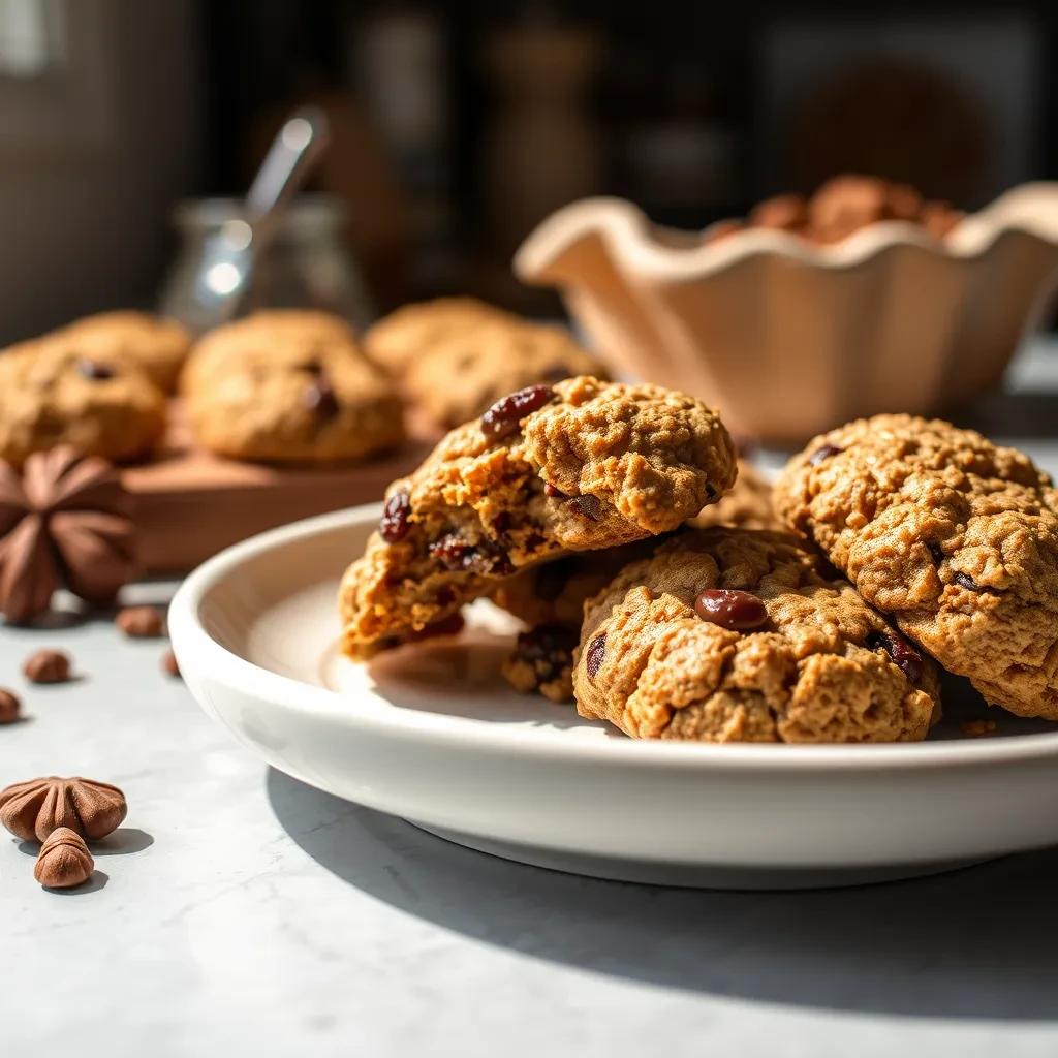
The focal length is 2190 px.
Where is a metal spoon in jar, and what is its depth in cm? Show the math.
Position in the image: (255, 221)
Edge pixels: (193, 329), (318, 109)
Apparent size = √((318 - 193)² + (329 - 109)²) = 253 px
Physical size ≈ 8.6 cm
Distance from the camera = focal length × physical size / apparent size = 2190 × 8.6 / 253 = 74.4 cm
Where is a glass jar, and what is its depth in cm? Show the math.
Position in the image: (277, 269)
Edge pixels: (176, 260), (358, 267)
Apparent size = √((358 - 176)² + (267 - 260)²) = 182 px
Physical size ≈ 6.3 cm
Distance from the camera = focal length × physical size / apparent size = 2190 × 6.3 / 182 = 75.8 cm
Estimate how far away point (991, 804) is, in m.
0.35
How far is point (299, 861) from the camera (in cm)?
39.0
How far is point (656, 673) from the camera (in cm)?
38.2
